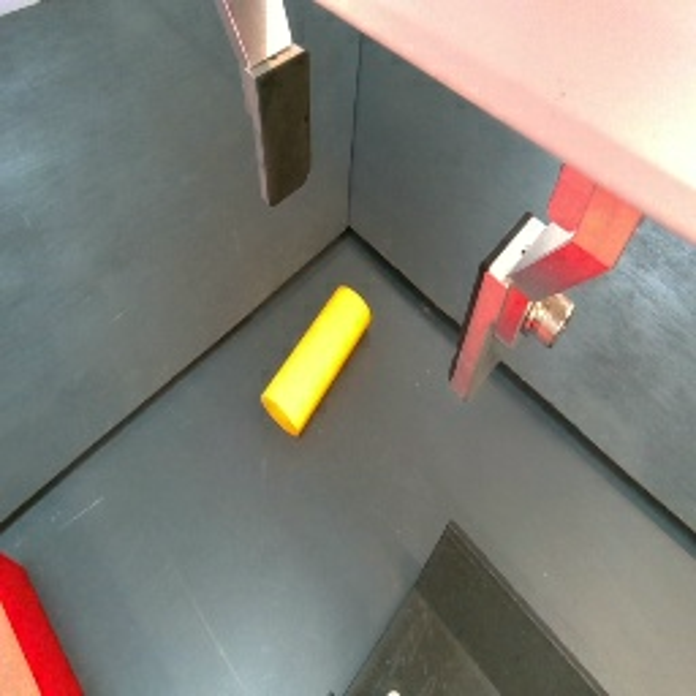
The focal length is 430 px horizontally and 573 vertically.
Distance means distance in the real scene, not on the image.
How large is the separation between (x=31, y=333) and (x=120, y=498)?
103 millimetres

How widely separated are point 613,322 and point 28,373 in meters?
0.40

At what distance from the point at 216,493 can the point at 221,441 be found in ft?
0.10

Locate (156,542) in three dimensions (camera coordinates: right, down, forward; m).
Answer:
(-0.121, 0.095, 0.280)

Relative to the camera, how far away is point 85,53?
293 millimetres

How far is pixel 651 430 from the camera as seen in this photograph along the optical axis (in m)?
0.29

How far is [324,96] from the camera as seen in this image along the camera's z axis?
390mm

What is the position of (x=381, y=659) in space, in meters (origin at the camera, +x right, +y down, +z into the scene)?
(0.024, 0.133, 0.243)

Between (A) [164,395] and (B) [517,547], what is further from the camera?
(A) [164,395]

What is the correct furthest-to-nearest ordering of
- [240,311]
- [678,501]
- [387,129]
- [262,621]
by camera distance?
[387,129] → [240,311] → [678,501] → [262,621]

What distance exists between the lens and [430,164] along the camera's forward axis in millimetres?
370

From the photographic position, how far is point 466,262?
0.35m

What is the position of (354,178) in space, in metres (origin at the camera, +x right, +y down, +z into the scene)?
(0.014, -0.125, 0.408)

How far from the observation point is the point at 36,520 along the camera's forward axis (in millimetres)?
285

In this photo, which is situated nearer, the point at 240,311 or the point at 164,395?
the point at 164,395

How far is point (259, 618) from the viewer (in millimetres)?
259

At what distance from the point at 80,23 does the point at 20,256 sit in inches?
5.03

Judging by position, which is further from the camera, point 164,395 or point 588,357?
point 164,395

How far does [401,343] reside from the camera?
35.8 cm

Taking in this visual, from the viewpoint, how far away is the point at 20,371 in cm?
28.0

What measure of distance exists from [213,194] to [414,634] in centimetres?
27.9

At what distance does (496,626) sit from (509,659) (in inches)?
0.55

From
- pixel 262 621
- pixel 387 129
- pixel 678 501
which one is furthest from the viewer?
pixel 387 129
